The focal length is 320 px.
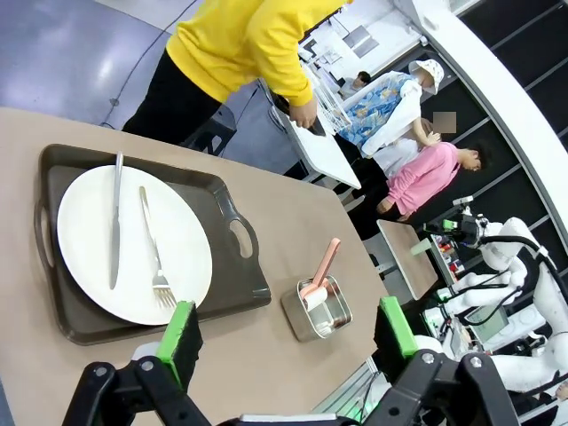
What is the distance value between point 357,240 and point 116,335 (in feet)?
3.178

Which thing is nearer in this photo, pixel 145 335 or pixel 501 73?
pixel 145 335

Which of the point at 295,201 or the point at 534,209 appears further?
the point at 534,209

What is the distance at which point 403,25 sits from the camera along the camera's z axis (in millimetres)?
3725

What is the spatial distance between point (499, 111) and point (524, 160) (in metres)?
0.681

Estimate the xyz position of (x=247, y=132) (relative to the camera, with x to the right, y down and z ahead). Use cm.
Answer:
(-32.3, -76.2, 280.4)

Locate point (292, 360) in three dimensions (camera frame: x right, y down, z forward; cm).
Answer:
(1.7, 27.0, 57.0)

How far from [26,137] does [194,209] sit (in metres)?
0.331

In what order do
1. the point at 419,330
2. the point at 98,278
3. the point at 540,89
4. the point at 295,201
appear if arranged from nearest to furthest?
the point at 98,278 < the point at 295,201 < the point at 419,330 < the point at 540,89

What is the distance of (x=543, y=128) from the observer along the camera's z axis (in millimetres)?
2912

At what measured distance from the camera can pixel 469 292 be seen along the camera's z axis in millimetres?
1770

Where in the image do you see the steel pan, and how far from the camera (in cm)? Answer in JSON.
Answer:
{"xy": [295, 318], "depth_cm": 61.3}

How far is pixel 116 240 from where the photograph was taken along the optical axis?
406 mm

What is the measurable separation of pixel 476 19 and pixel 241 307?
15.653ft

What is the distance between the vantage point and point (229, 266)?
0.580 metres

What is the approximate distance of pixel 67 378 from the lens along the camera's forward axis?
0.267m

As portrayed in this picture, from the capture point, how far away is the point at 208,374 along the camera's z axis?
420 millimetres

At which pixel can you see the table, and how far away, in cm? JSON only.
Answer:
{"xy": [293, 223], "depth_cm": 87.0}

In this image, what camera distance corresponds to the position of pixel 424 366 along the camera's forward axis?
9.2 cm
